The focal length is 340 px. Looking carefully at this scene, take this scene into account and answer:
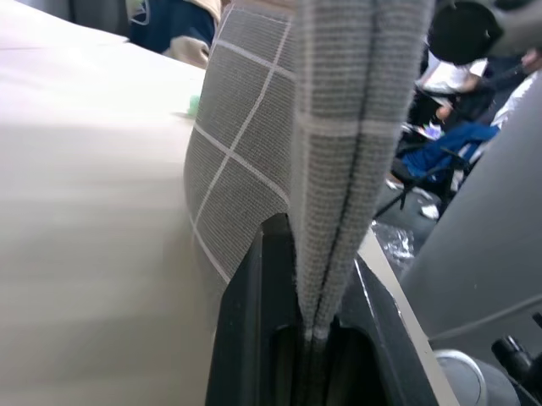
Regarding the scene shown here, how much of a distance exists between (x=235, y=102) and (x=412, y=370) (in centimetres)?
10.4

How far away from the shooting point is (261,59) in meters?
0.12

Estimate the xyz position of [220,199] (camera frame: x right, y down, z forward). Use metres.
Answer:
(-0.019, -0.002, 0.126)

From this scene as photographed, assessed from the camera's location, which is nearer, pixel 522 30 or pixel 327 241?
pixel 327 241

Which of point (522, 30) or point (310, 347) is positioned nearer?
point (310, 347)

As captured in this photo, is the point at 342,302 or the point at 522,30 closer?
the point at 342,302

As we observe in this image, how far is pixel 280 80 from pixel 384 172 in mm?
67

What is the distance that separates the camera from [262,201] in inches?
4.35

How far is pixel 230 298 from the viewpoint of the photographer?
0.200 ft

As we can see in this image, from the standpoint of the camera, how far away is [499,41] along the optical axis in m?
0.28

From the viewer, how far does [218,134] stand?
0.13 m

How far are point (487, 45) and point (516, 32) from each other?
0.02 meters

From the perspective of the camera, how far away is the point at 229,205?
0.399 ft

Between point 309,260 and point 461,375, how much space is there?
1.168ft

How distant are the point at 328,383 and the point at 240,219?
66mm

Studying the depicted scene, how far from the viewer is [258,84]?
11.9 centimetres

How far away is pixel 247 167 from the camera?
11.7 centimetres

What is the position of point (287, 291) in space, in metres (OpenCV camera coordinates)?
(0.003, 0.016, 0.060)

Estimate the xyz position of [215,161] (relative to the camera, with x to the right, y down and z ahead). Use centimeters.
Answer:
(-2.2, -1.7, 13.2)

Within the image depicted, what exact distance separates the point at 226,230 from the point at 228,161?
0.03m

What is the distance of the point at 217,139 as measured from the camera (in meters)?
0.13
